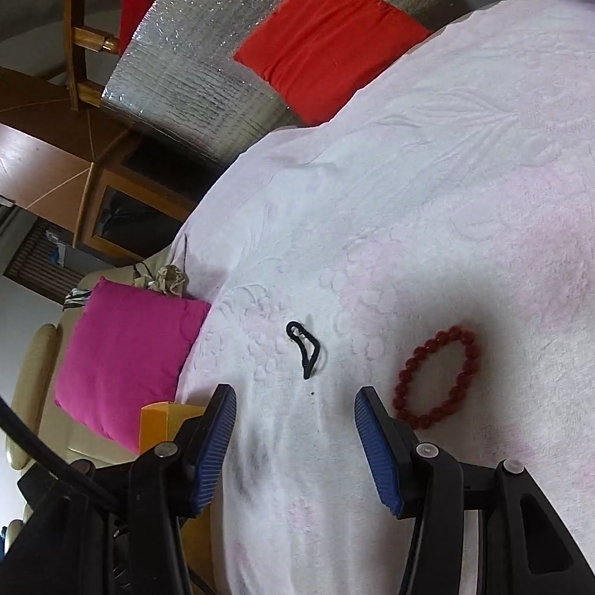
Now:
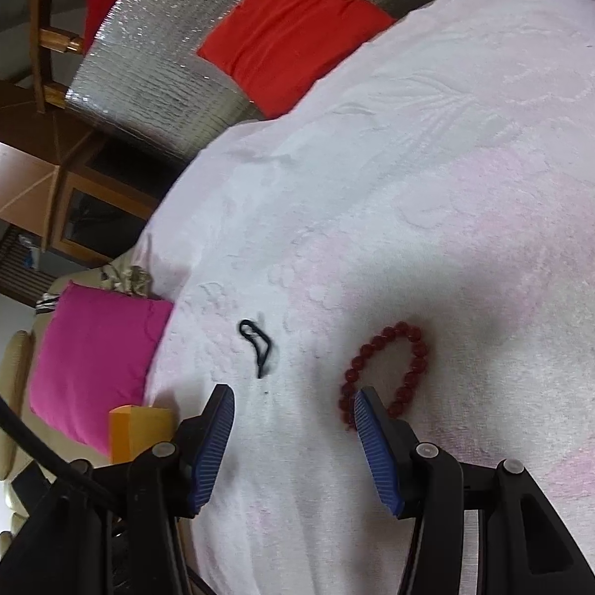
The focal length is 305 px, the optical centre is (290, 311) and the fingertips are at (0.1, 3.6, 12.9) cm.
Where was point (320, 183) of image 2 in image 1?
[369, 192]
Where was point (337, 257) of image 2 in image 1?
[390, 264]
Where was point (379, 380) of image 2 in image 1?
[431, 381]
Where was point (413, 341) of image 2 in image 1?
[466, 344]
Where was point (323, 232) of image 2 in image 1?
[376, 239]
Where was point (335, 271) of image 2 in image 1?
[388, 277]
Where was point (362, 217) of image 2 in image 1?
[415, 227]
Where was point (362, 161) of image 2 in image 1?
[410, 173]
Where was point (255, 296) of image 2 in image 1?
[304, 298]
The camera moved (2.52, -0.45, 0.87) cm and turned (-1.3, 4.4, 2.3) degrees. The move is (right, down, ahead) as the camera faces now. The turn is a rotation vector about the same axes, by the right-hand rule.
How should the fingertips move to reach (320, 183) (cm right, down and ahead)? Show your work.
Match in image 1: (369, 192)
Lens distortion: too large to triangulate
Estimated depth ≈ 29.8 cm
Right of the camera ≈ 3.1 cm
Down from the camera ≈ -13.5 cm
From the fingertips = (right, down, depth) - fingertips = (3.1, -13.5, 29.8) - (0.1, 3.6, 12.9) = (3.0, -17.1, 16.9) cm
Between the fingers? no
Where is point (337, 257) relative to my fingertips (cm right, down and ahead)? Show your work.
Match in image 1: (390, 264)
Lens distortion: too large to triangulate
Estimated depth ≈ 23.8 cm
Right of the camera = (x - centre x) * depth / focal length = (337 - 290) * 23.8 / 305 = 3.7 cm
Down from the camera = (y - centre y) * depth / focal length = (257 - 311) * 23.8 / 305 = -4.2 cm
From the fingertips = (right, down, depth) - fingertips = (3.7, -4.2, 23.8) - (0.1, 3.6, 12.9) = (3.6, -7.8, 10.9) cm
Between the fingers? no
